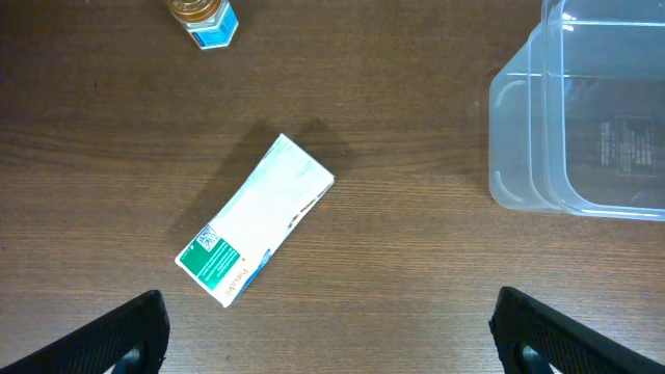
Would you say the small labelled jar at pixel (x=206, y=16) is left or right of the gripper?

For the small labelled jar at pixel (x=206, y=16), it's left.

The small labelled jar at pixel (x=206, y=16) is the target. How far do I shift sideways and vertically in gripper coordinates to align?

The alignment correction needed for the small labelled jar at pixel (x=206, y=16) in the end effector's frame is 94 millimetres to the left and 77 millimetres up.

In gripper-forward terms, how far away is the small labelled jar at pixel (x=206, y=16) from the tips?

That'd be 209 millimetres.

